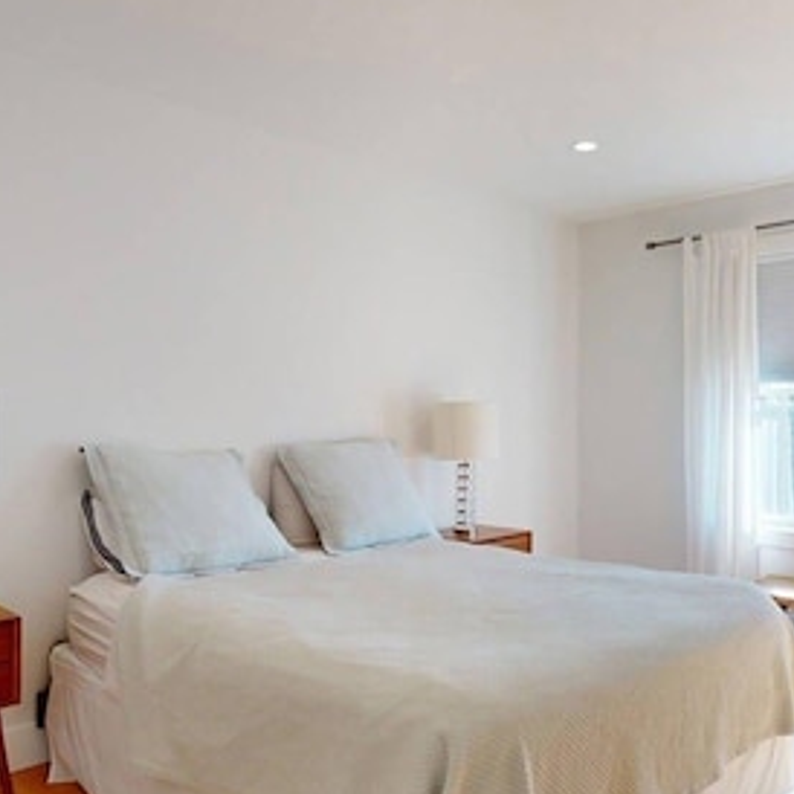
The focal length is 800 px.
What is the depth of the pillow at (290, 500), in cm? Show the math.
Edges: (271, 460), (318, 548)
True span: about 43.7 cm
Span in the image = sqrt((318 - 271)^2 + (548 - 460)^2) = 100 px
Distance from the camera = focal length * true span / span in the image = 800 * 43.7 / 100 = 349.6 cm
